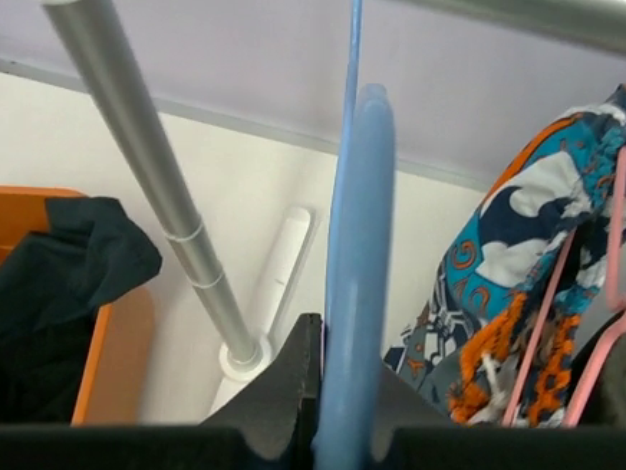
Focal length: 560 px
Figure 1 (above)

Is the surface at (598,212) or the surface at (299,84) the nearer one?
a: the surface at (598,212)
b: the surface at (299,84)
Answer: a: the surface at (598,212)
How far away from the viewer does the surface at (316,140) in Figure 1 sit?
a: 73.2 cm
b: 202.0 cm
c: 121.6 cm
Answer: a: 73.2 cm
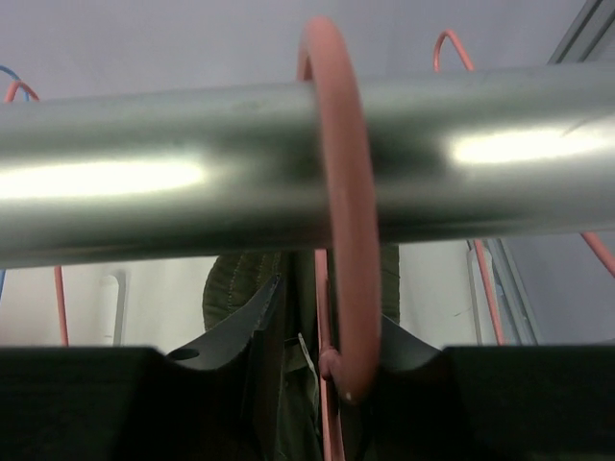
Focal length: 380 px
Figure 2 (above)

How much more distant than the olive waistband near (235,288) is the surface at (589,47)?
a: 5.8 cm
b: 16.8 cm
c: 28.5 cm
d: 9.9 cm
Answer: b: 16.8 cm
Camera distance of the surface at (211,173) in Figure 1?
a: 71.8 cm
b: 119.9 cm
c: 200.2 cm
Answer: a: 71.8 cm
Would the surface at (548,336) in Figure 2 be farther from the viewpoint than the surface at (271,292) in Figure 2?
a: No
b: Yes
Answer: b: Yes
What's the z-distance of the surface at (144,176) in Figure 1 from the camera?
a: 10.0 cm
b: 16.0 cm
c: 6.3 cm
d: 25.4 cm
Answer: d: 25.4 cm
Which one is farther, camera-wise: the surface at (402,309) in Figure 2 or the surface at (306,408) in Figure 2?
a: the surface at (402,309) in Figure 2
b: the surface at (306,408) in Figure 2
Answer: a: the surface at (402,309) in Figure 2
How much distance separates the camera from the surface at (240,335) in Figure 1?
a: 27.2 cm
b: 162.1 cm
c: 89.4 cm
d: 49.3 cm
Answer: d: 49.3 cm
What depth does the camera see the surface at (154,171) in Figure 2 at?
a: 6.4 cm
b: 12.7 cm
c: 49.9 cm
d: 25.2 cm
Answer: a: 6.4 cm
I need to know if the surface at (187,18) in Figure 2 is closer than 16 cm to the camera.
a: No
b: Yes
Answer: a: No
